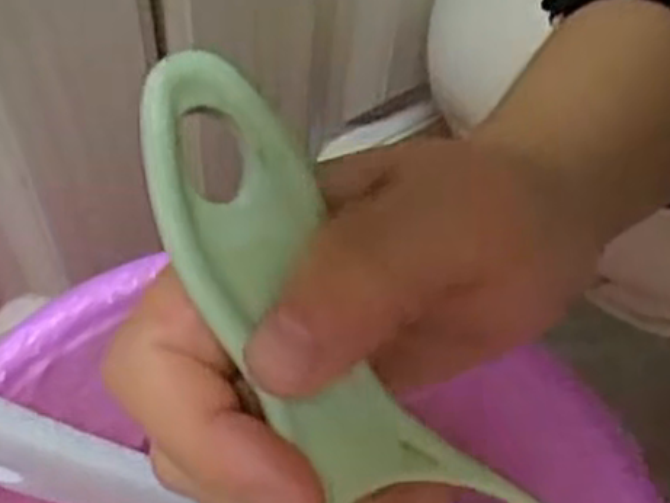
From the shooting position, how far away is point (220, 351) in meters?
0.201

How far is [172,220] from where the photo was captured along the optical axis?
195mm

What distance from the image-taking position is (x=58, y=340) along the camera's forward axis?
1.231 ft

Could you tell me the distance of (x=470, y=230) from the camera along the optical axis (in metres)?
0.203

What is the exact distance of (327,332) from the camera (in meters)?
0.188

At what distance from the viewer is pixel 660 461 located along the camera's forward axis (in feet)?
2.116
